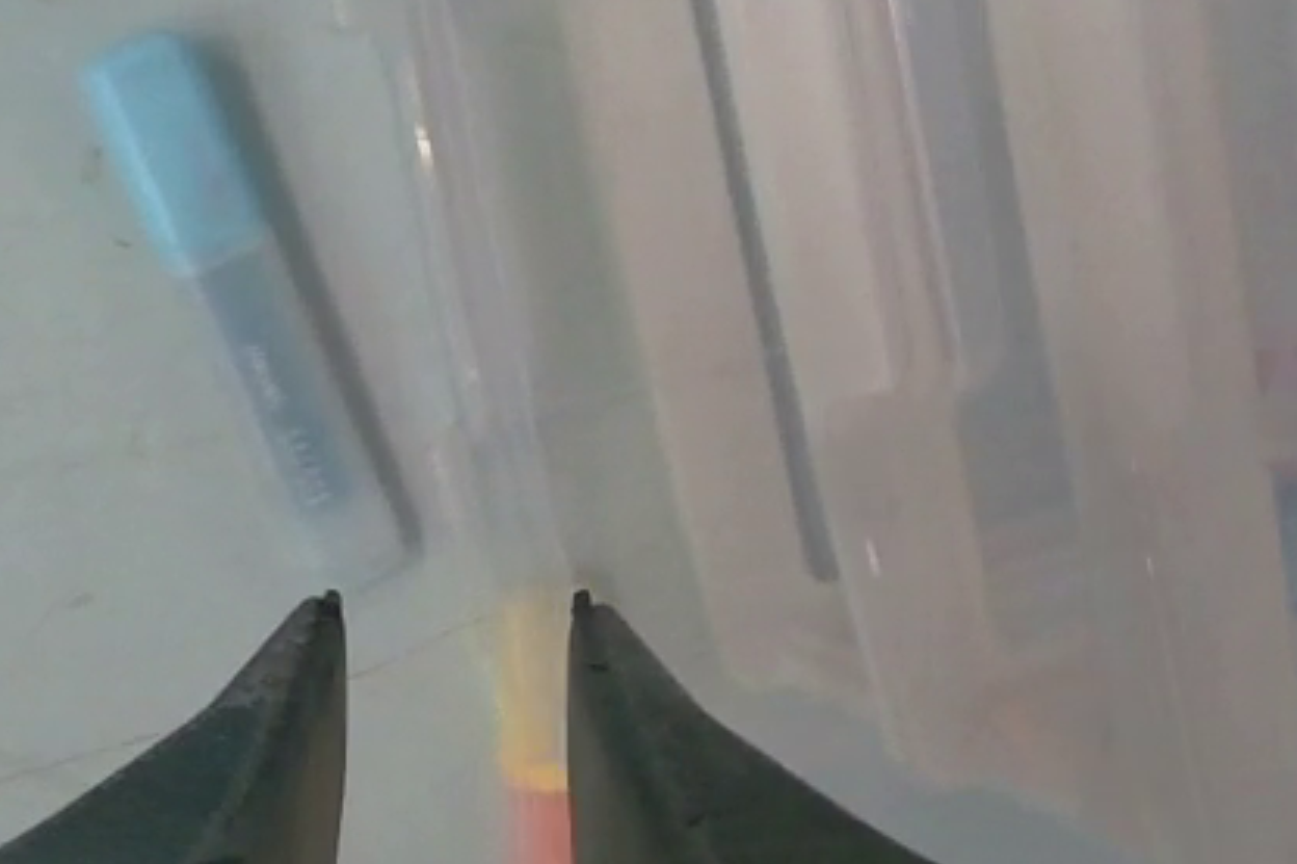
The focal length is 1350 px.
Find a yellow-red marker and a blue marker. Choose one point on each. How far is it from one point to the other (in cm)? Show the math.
Yellow-red marker: at (534, 784), depth ≈ 30.1 cm
Blue marker: at (244, 332), depth ≈ 27.0 cm
Offset across the image ≈ 11.5 cm
Depth offset = 30.1 - 27.0 = 3.1 cm
Straight-line distance = sqrt(offset across the image^2 + depth offset^2) = sqrt(11.5^2 + 3.1^2) = 11.9 cm
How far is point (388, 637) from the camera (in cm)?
30.0
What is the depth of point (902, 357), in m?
0.320
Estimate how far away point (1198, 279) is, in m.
0.290
